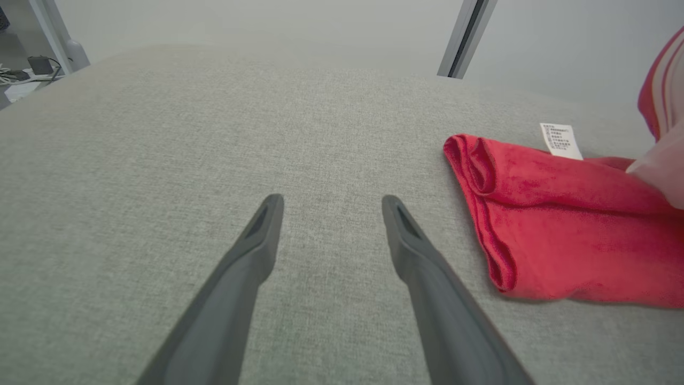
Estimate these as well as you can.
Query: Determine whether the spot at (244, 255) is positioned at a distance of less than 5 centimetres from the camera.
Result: no
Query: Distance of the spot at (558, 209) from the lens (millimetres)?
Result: 172 millimetres
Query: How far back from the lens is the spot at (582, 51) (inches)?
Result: 23.7 inches
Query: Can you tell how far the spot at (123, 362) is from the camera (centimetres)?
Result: 10.2 centimetres
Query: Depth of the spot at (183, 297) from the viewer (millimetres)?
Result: 122 millimetres
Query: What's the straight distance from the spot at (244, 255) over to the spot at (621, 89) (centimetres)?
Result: 98.5 centimetres
